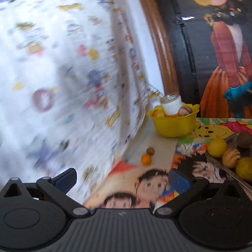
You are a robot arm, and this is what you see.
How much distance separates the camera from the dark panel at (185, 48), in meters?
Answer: Depth: 0.727 m.
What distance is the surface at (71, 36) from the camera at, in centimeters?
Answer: 22.5 cm or so.
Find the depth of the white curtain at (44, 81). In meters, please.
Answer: 0.181 m or so.
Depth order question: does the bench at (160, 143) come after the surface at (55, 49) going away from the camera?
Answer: Yep.
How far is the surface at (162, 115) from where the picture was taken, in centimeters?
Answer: Approximately 54.5 cm.
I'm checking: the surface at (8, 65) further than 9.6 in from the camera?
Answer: Nope.
